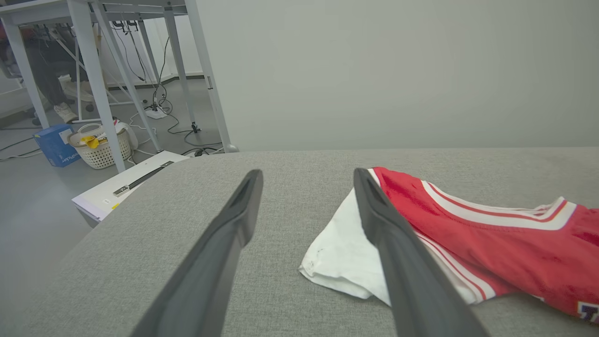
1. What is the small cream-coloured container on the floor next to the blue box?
A basket
2. What's the z-distance of the spot located at (341, 252) from the camera? Tell me briefly.
The camera is 8.4 inches from the spot located at (341, 252).
3. need distance point (97, 151) to the basket located at (101, 147)
Tell me briefly.
1.1 inches or so.
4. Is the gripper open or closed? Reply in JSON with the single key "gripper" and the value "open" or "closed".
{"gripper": "open"}
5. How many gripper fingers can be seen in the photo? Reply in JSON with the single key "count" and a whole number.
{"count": 2}
6. Give me the depth of the basket located at (101, 147). Tell me briefly.
The depth is 38.1 inches.
